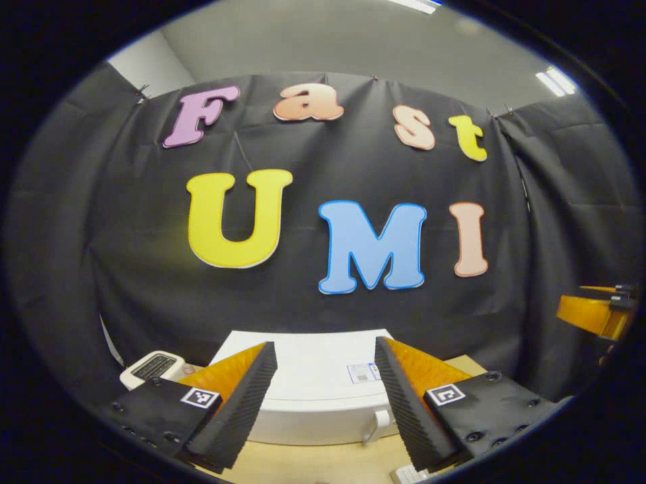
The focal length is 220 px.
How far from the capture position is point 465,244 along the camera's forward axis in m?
0.67

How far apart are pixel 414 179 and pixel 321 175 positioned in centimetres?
31.9

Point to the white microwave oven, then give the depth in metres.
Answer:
(311,396), 0.263 metres

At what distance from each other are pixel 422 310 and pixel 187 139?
111.5 centimetres

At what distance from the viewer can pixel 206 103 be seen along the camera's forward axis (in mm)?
630

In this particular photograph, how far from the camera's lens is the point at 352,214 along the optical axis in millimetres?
634

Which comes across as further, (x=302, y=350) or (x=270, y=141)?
(x=270, y=141)

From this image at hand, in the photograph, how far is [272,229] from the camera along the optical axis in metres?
0.60

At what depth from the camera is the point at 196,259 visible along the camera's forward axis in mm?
567

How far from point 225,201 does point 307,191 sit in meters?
0.26

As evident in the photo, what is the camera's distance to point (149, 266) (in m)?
0.54

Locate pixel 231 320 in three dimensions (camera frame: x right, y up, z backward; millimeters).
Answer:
(-279, -273, -575)

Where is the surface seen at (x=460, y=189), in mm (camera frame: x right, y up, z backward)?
(527, 233, -681)

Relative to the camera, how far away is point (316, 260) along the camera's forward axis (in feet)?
2.06

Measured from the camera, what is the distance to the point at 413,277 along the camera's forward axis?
661 mm

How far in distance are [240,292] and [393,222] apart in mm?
529
